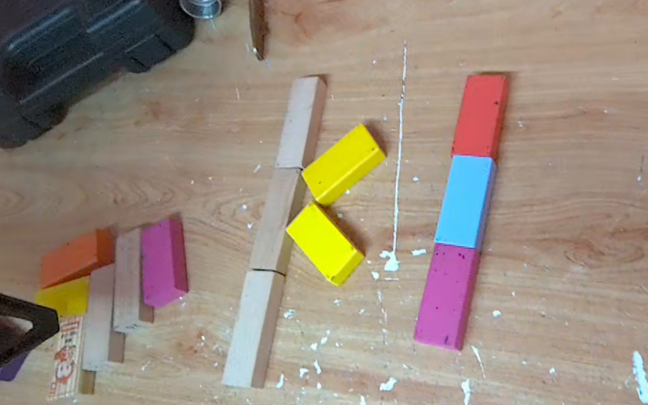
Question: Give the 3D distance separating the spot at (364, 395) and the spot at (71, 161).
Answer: 39.0cm

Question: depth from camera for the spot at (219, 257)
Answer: 45.1cm

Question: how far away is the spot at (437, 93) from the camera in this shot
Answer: 40.3cm

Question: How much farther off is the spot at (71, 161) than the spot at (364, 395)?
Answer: 24.6cm

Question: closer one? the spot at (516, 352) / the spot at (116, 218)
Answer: The spot at (516, 352)

